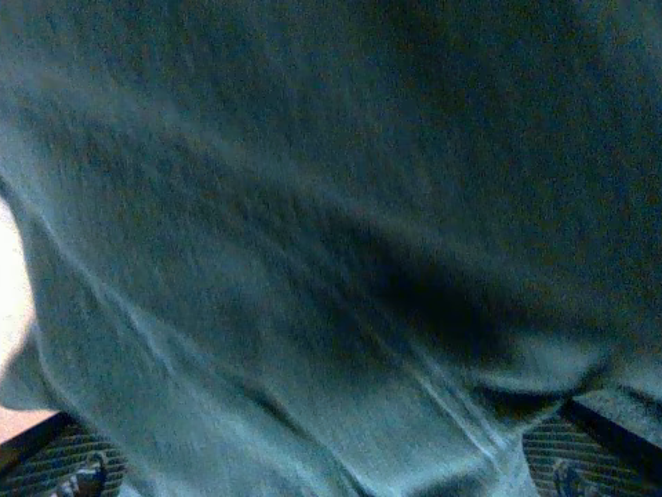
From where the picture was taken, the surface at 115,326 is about 11cm away.
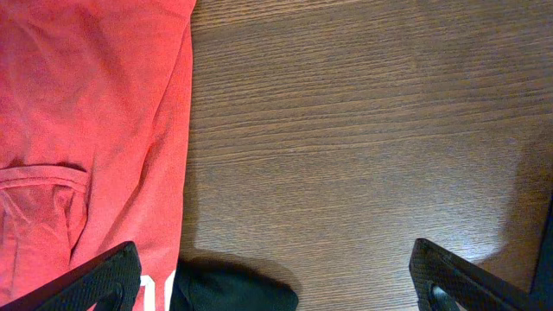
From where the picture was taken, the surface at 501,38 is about 20cm away.
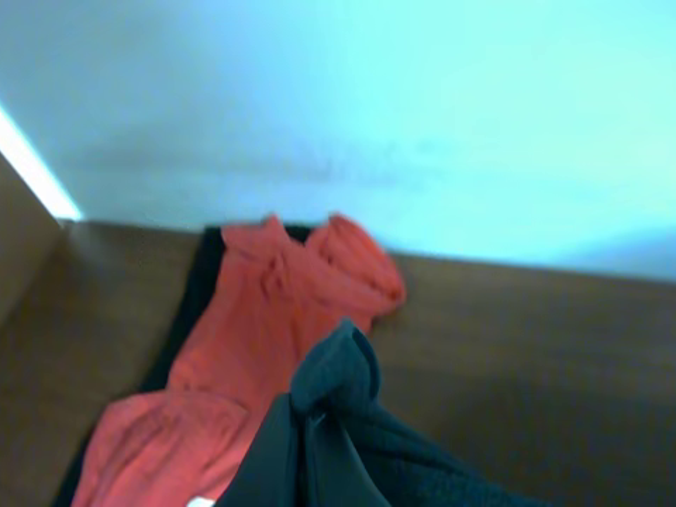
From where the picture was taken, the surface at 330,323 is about 51cm away.
